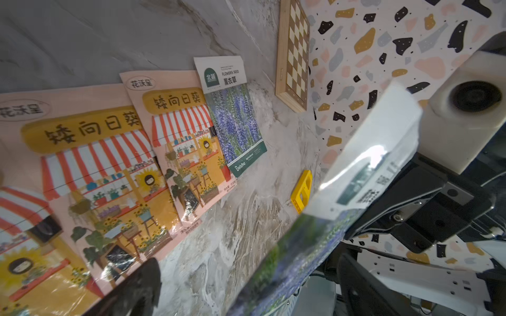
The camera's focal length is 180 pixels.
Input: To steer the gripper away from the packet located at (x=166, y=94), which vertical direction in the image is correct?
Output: down
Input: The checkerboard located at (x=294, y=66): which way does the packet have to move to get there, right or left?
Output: right
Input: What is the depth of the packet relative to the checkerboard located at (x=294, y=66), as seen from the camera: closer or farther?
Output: closer
